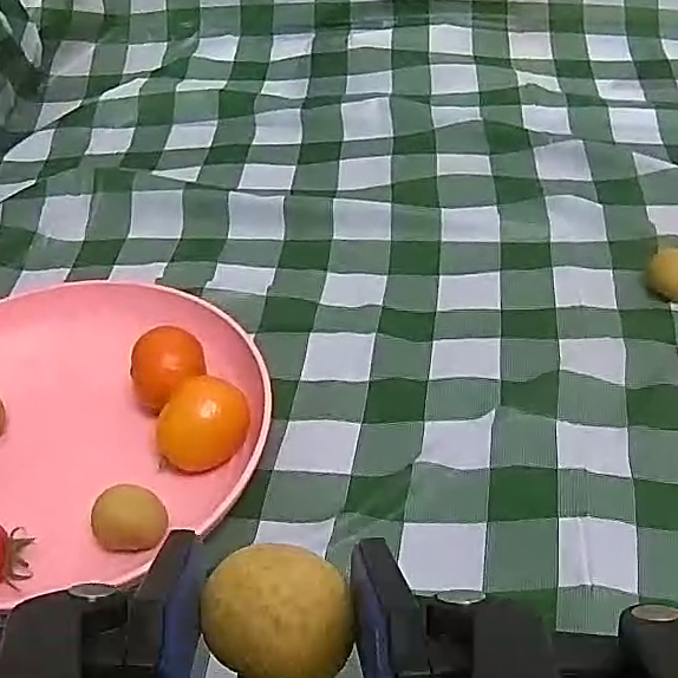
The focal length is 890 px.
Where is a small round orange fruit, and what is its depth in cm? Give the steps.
Position in the image: (168, 354)
Endpoints: (133, 386), (194, 336)
Size in the image = √((194 - 133)² + (386 - 336)²) = 79 px
Actual size ≈ 3.5 cm
Depth = focal length · actual size / size in the image = 890 · 3.5 / 79 = 39.4 cm
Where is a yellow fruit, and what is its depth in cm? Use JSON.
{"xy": [673, 269], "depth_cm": 41.4}
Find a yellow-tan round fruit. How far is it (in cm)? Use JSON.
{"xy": [273, 611], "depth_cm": 12.1}
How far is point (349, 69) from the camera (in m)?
0.628
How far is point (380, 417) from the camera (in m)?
0.389
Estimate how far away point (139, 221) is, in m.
0.527
